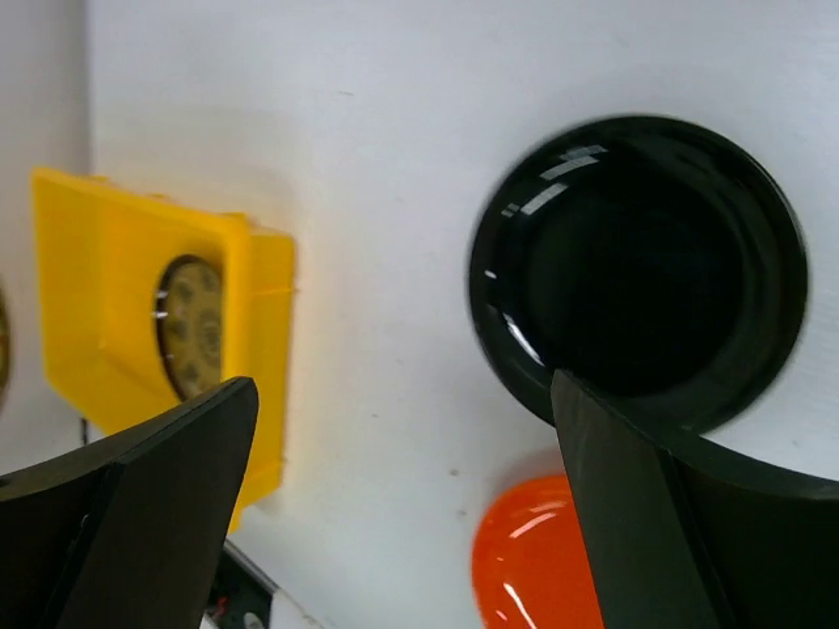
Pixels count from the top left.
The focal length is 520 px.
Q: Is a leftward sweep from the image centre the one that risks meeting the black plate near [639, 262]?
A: no
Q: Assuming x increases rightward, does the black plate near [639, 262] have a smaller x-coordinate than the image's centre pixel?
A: no
